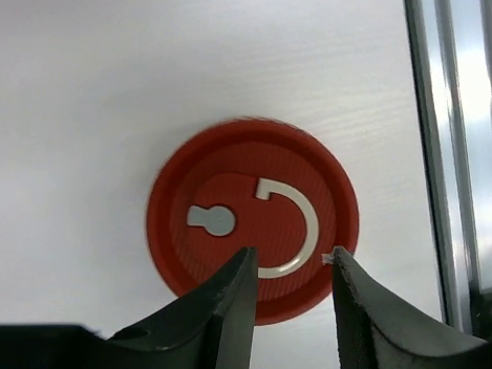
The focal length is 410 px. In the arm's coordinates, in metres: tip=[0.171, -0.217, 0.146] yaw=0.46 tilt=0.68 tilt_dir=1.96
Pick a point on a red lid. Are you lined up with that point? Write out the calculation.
Red lid: pixel (252, 182)
Where the gripper would land, going straight down: (285, 215)
Error right in the image ~ -0.017 m
Error up in the image ~ 0.018 m
Image right, in the arm's axes = (cos(yaw), sin(yaw)) = (cos(0.46), sin(0.46)) = (0.896, 0.444)
Image up, in the arm's axes = (-sin(yaw), cos(yaw)) = (-0.444, 0.896)
Move = error right * image right + error up * image up = -0.017 * (0.896, 0.444) + 0.018 * (-0.444, 0.896) = (-0.023, 0.009) m
Goal = tip + move = (0.171, -0.217) + (-0.023, 0.009) = (0.148, -0.208) m
Length of the move = sqrt((-0.023)**2 + 0.009**2) = 0.025 m
Lined up (within 0.02 m)? 0.025 >= 0.02, so no
